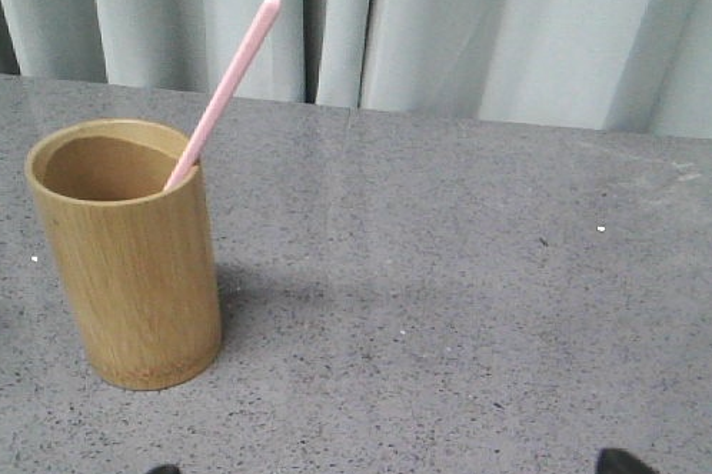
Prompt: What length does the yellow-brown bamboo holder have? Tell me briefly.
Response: The actual length of the yellow-brown bamboo holder is close to 14.8 centimetres.

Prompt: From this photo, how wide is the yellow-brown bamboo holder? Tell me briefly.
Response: The span of the yellow-brown bamboo holder from edge to edge is 7.5 centimetres.

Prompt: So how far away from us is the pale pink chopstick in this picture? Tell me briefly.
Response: Relative to the camera, the pale pink chopstick sits at a depth of 31.9 centimetres.

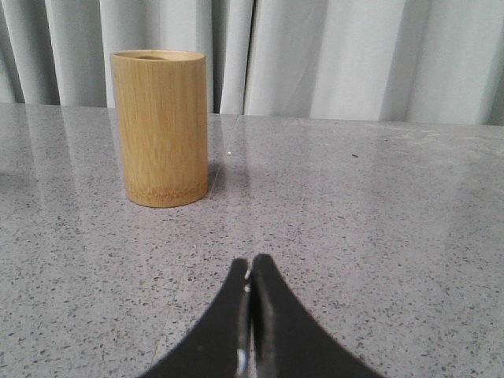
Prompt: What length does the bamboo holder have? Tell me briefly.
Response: The actual length of the bamboo holder is close to 14.7 centimetres.

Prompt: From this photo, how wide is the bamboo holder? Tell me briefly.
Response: The span of the bamboo holder from edge to edge is 7.6 centimetres.

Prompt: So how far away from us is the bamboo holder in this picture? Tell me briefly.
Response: Relative to the camera, the bamboo holder sits at a depth of 32.0 centimetres.

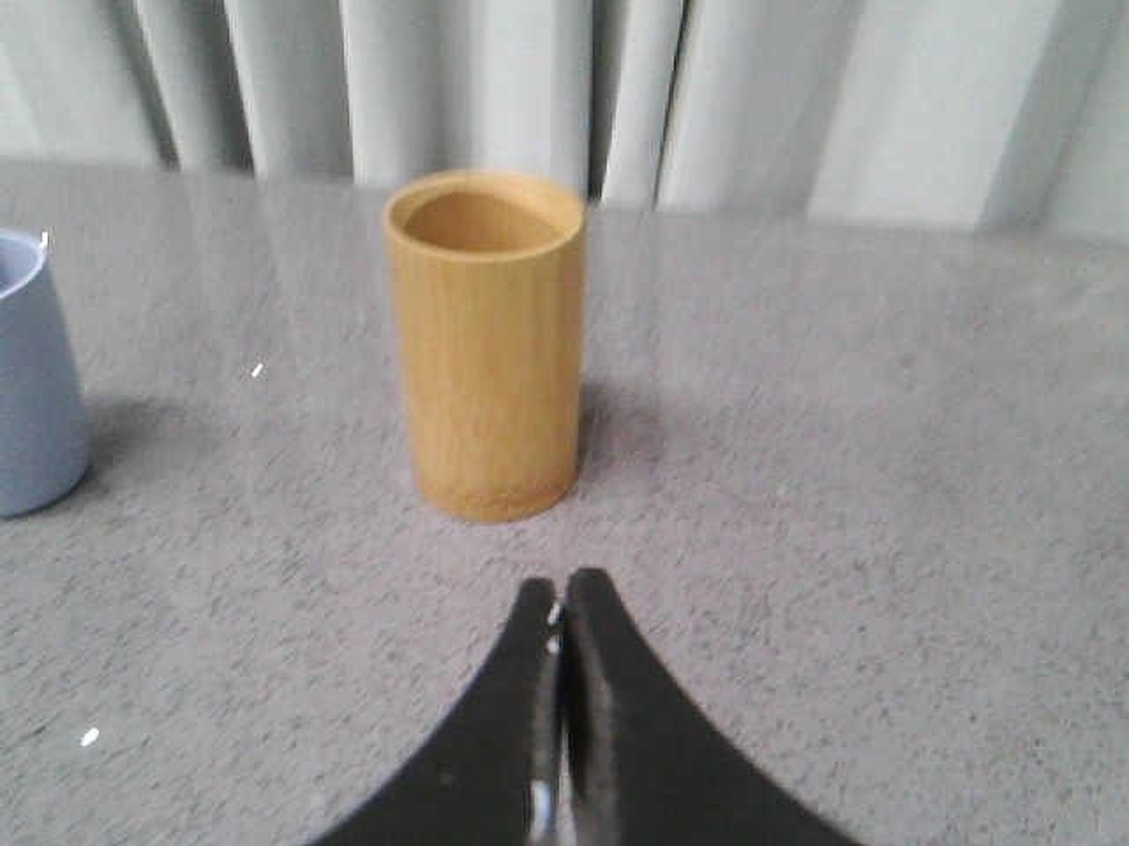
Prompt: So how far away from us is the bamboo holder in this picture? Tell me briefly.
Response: Relative to the camera, the bamboo holder sits at a depth of 32.8 centimetres.

